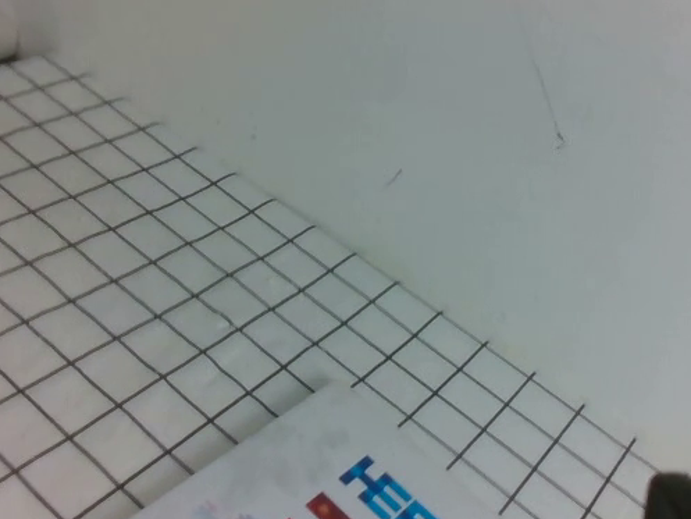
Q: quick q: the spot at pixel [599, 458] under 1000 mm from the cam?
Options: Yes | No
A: Yes
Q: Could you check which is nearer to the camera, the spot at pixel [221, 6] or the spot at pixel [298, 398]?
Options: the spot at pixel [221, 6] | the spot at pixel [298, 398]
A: the spot at pixel [298, 398]
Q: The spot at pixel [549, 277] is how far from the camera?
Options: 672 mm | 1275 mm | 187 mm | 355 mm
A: 672 mm
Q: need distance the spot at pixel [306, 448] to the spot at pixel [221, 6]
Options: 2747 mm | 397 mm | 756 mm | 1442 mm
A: 397 mm
